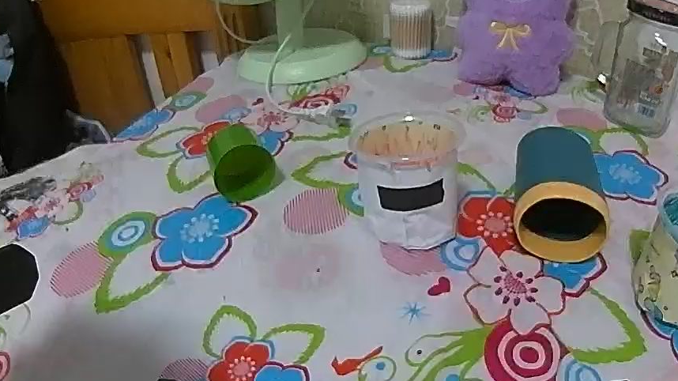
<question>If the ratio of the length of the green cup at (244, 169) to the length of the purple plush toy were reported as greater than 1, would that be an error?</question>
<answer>yes</answer>
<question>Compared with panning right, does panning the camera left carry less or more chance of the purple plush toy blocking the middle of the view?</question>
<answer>less</answer>
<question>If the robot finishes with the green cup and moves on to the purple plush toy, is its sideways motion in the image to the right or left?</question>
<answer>right</answer>
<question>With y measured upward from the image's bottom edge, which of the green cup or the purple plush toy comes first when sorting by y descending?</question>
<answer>the purple plush toy</answer>
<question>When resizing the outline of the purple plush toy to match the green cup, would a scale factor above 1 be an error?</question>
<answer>yes</answer>
